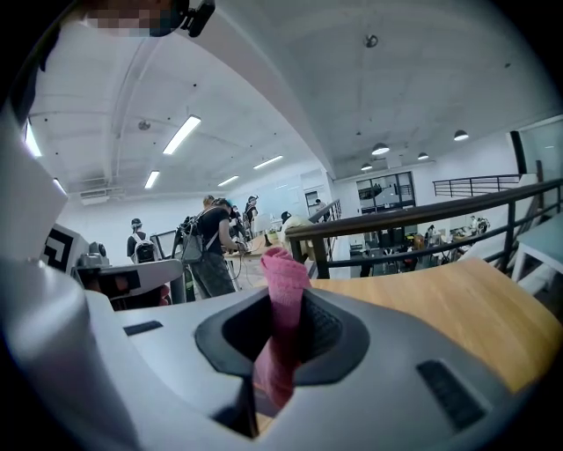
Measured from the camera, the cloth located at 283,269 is 0.09 meters away.
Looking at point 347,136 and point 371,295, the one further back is point 347,136.
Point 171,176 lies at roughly 4.28 meters from the camera.
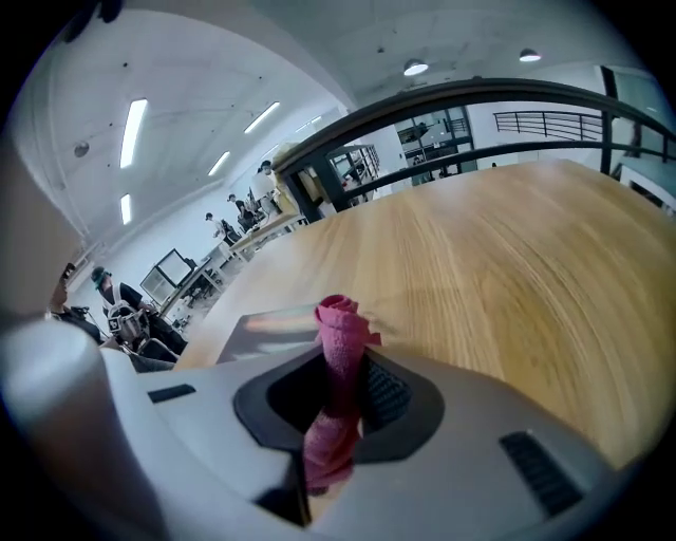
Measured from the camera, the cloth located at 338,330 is 0.09 meters away.
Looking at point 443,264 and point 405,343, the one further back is point 443,264.
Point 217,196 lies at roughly 4.54 meters from the camera.
